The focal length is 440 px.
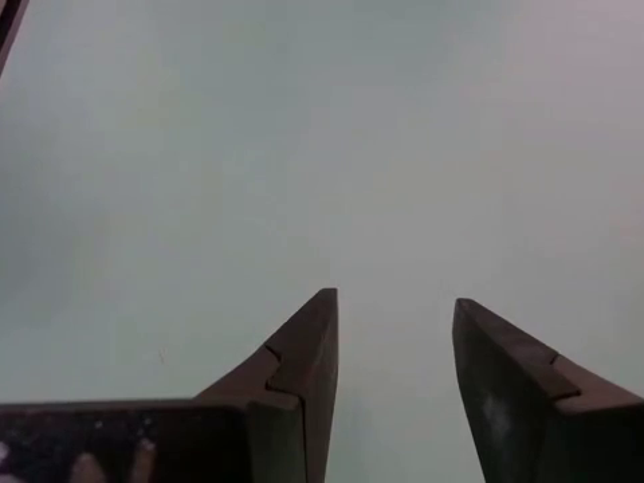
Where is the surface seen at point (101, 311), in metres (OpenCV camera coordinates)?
(-0.077, 0.025, 0.158)

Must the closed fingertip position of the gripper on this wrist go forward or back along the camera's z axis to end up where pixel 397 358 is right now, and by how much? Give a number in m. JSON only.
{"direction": "forward", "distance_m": 0.050}

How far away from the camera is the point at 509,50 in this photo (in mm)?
253

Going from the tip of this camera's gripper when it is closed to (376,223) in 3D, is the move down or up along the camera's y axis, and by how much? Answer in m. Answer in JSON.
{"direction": "up", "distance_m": 0.027}

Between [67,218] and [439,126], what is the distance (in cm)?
16.9

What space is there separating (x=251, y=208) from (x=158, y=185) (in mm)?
39

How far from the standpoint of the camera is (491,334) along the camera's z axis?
80 mm

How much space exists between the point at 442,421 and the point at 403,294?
4.8 centimetres

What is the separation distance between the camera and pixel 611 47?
0.872 ft

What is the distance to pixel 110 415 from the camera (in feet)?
0.129

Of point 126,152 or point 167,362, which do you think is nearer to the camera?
point 167,362

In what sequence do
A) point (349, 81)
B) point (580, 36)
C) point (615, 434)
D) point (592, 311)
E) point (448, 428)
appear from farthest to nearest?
point (580, 36)
point (349, 81)
point (592, 311)
point (448, 428)
point (615, 434)

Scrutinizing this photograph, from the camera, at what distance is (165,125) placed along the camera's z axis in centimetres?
20.1

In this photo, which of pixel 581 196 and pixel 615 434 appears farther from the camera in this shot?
pixel 581 196

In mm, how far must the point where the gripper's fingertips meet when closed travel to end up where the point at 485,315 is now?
24

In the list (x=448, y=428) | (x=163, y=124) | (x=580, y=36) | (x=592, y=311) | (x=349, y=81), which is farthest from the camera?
(x=580, y=36)

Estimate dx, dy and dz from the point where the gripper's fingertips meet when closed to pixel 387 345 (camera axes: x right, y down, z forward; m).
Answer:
(0.006, 0.019, 0.052)

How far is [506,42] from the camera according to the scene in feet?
0.842

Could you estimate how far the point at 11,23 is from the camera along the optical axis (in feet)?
0.739

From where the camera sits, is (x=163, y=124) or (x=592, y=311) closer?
(x=592, y=311)

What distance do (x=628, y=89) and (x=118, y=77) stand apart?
11.01 inches

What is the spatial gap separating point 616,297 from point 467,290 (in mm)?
67

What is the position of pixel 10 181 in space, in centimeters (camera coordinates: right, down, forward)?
(-12.2, -2.4, 18.0)

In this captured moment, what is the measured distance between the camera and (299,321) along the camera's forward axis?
0.091 meters

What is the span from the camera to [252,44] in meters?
0.233

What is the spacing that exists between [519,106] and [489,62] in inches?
1.41

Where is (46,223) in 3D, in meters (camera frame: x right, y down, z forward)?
(-0.104, -0.007, 0.173)
